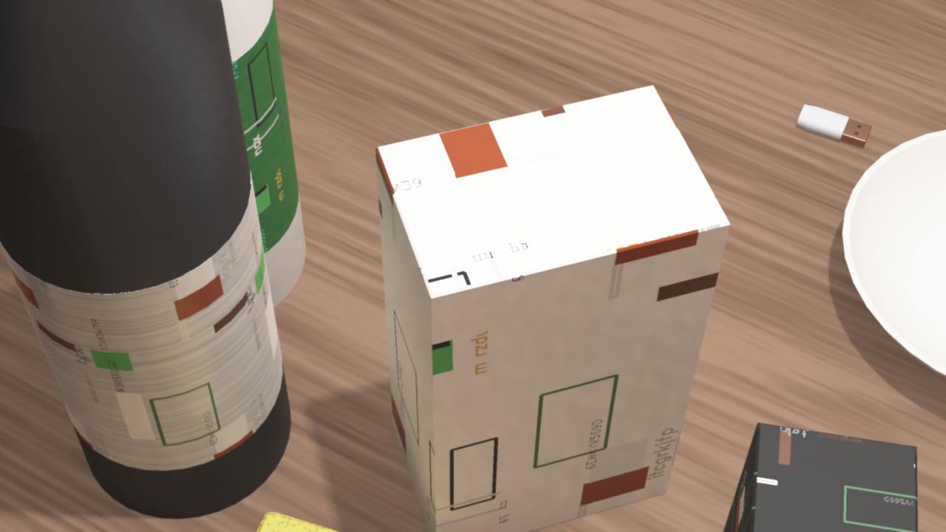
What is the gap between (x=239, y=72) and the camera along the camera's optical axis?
0.54 m

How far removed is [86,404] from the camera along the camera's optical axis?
536 mm

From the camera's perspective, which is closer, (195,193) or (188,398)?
(195,193)

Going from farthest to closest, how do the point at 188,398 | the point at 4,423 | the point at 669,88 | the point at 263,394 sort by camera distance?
the point at 669,88 > the point at 4,423 > the point at 263,394 > the point at 188,398

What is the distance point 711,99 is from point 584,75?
6.7 centimetres

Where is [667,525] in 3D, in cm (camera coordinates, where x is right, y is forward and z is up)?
(8.0, 59.5, -10.7)

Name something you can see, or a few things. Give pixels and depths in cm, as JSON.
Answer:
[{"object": "box", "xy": [545, 309], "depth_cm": 46.9}]

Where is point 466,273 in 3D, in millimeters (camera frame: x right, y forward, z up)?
(-2, 450, -2)

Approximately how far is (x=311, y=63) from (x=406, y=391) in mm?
263

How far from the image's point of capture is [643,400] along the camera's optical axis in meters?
0.54

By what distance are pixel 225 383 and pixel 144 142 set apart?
136mm

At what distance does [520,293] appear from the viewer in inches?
18.03

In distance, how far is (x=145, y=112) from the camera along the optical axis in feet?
1.37

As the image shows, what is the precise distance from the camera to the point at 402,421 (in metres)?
0.59

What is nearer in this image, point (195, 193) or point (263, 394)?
point (195, 193)

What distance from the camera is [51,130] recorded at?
1.348 feet

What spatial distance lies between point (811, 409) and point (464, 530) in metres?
0.17

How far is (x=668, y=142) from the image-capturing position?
48.5 centimetres
